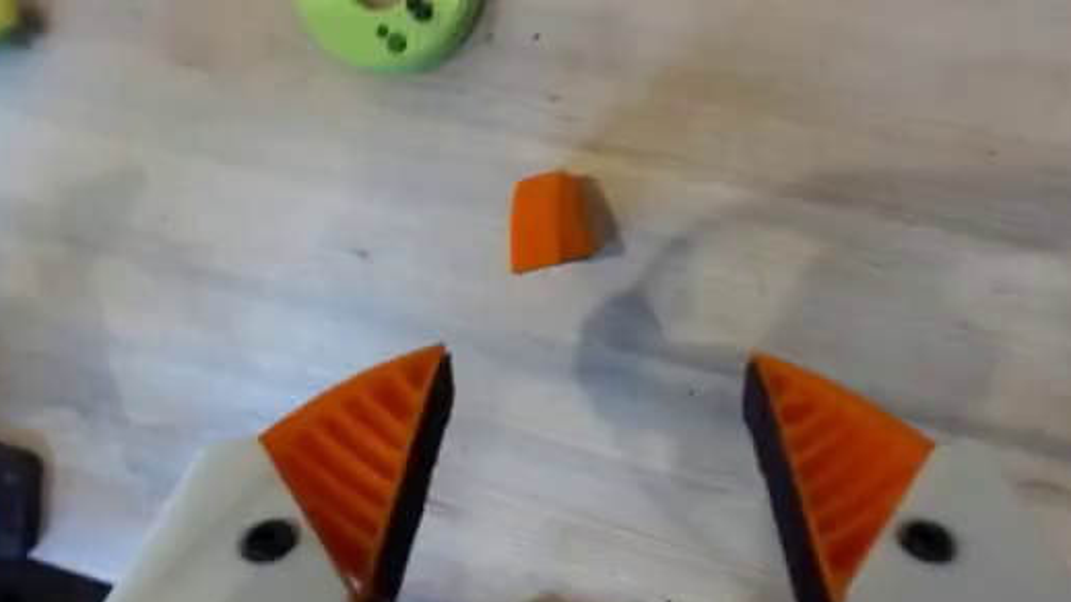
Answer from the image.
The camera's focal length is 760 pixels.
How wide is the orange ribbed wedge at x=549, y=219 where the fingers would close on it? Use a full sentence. The width of the orange ribbed wedge at x=549, y=219 is 0.035 m.
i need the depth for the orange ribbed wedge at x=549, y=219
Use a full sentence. From where the picture was taken, the orange ribbed wedge at x=549, y=219 is about 0.334 m away.
